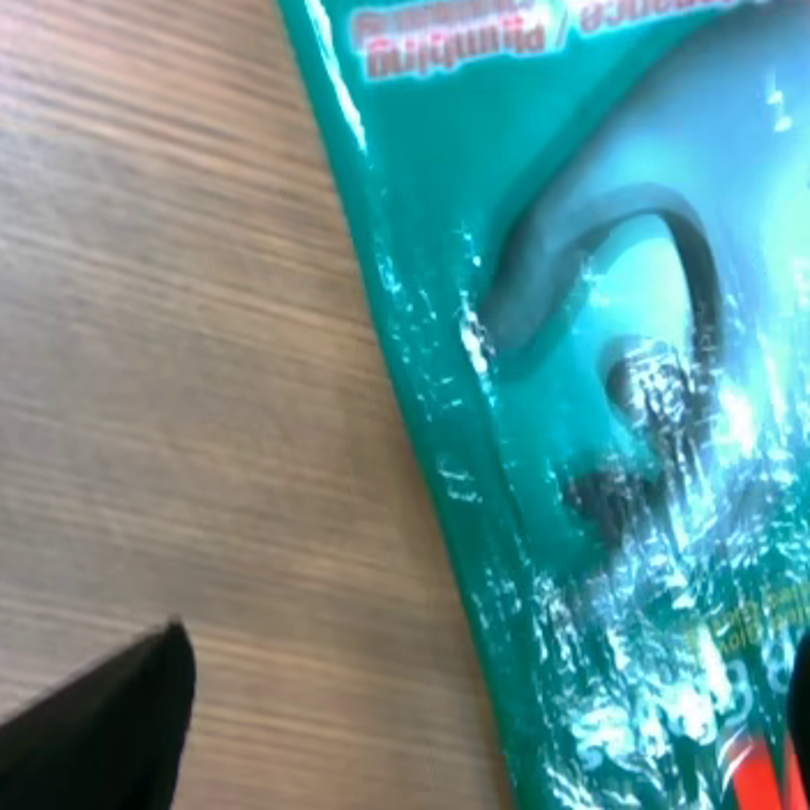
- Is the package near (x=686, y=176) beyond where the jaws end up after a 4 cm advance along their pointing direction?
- Yes
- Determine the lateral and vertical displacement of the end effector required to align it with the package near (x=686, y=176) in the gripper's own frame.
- 36 mm right, then 50 mm up
